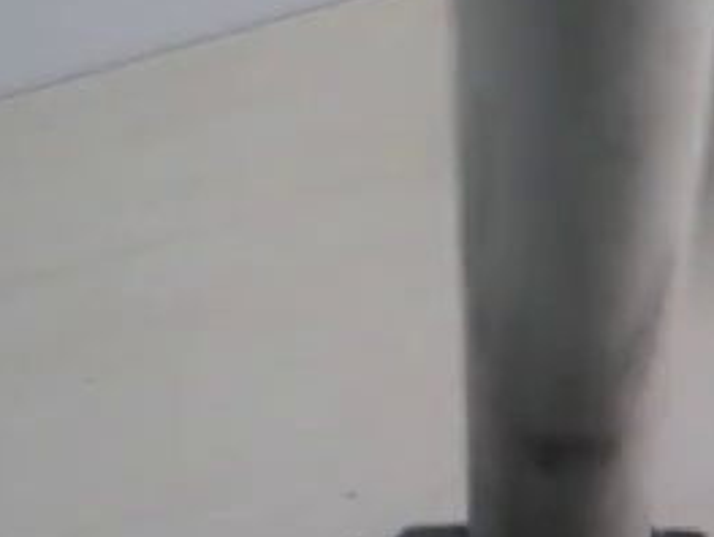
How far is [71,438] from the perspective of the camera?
48.3 cm

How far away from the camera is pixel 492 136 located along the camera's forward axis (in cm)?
7.3

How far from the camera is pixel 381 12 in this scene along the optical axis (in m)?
0.584

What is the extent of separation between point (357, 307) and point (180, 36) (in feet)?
0.550

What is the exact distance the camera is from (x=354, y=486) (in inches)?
17.59

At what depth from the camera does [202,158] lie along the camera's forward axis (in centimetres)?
55.2

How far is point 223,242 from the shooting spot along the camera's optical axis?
0.522 m

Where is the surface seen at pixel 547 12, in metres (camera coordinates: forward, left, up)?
(0.066, -0.009, 0.013)

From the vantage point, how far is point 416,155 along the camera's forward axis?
530 millimetres

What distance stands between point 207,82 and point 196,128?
0.026m

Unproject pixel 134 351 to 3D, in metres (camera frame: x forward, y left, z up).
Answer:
(0.500, 0.079, -0.030)

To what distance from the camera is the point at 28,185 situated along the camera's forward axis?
561 mm

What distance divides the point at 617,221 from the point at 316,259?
1.427ft

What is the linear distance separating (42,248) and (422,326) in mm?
157

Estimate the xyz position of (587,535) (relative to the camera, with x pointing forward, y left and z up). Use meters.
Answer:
(0.094, -0.016, -0.019)

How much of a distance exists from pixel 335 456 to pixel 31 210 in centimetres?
17.6

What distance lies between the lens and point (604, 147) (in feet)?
0.233
